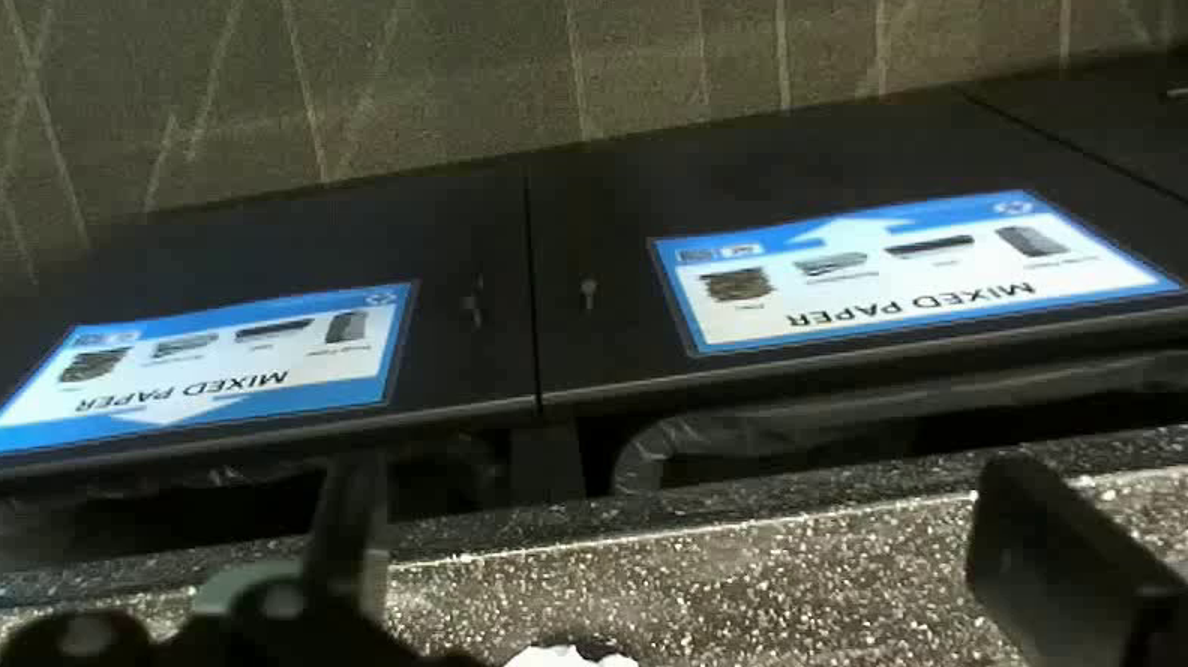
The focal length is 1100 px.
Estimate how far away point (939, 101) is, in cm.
111.7
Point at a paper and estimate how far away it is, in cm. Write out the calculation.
Pixel: (981, 255)
Endpoints: (673, 298), (1101, 239)
Apparent span = √((1101 − 673)² + (298 − 239)²) = 432 px
Physical span ≈ 27.7 cm
Depth = focal length × physical span ÷ apparent span = 1100 × 27.7 ÷ 432 = 70.5 cm
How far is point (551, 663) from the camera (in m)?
0.496
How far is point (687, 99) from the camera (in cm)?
122.0
